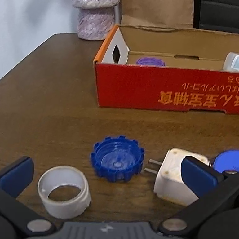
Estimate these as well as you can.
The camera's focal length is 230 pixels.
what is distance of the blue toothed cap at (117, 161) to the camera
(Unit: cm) Around 23.9cm
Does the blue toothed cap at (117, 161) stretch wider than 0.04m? Yes
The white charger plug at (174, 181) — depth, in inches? Around 7.3in
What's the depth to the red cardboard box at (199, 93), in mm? Around 303mm
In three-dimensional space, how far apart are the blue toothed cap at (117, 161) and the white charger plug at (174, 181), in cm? Around 7.2cm
